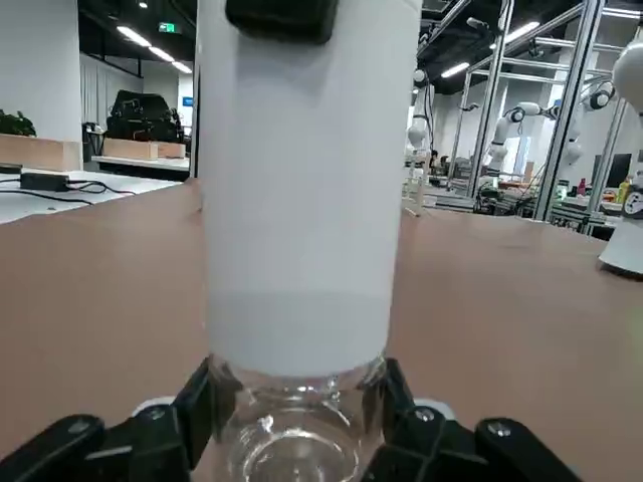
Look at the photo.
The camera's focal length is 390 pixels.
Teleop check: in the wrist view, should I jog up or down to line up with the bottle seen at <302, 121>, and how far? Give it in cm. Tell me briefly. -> 8.9 cm up relative to the gripper axis.
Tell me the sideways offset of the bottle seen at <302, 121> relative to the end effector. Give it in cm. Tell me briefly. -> About 0.4 cm right.
